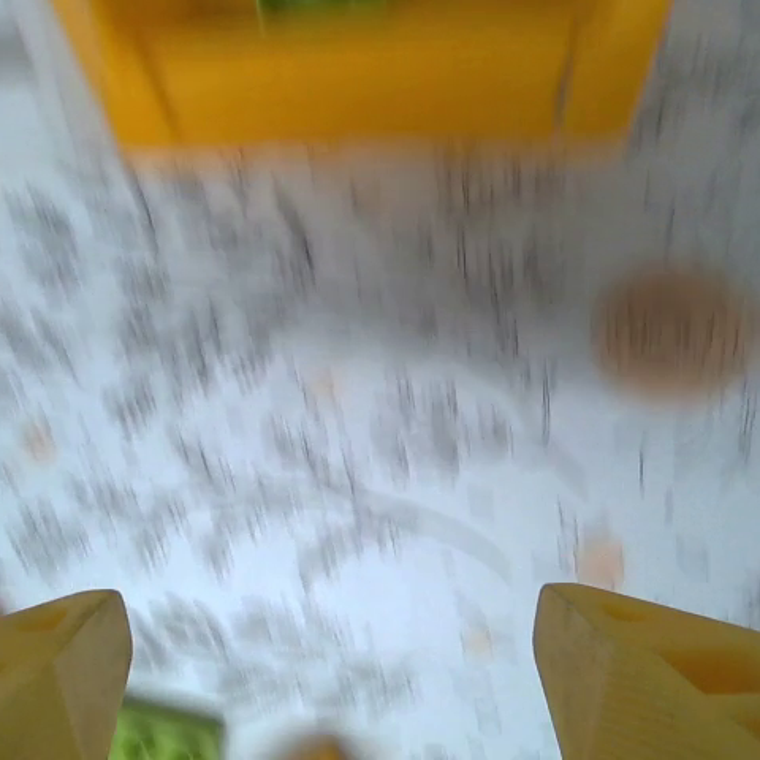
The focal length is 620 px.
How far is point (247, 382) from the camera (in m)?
0.19
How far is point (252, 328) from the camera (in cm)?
18.6
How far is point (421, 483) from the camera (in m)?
0.18
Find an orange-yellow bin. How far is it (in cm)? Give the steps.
Location: (360, 72)
Opposite edges: (89, 80), (645, 80)
Span in the image = 645 - 89 = 556 px
Real span ≈ 11.9 cm
Depth = focal length * real span / span in the image = 620 * 11.9 / 556 = 13.3 cm
